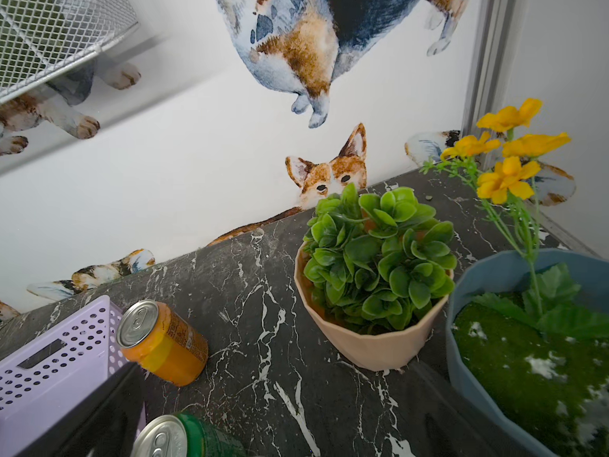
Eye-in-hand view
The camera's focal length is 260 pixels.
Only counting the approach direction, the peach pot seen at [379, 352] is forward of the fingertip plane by 9.6cm.
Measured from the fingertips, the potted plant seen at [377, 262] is 14.8cm away.
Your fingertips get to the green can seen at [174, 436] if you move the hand 8.3cm to the left, 15.2cm down and 5.7cm forward.
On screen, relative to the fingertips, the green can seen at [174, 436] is lower.
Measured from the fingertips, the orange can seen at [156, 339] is 25.0cm away.
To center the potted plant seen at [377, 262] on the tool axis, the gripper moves 8.2cm to the right and 3.5cm down.
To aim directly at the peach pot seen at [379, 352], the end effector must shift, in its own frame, down.
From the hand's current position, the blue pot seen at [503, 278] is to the right.
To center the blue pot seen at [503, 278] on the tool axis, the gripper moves 19.0cm to the right and 5.0cm down.
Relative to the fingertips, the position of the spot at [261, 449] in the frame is lower.
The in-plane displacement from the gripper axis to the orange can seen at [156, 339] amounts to 13.4cm to the left and 15.2cm down.
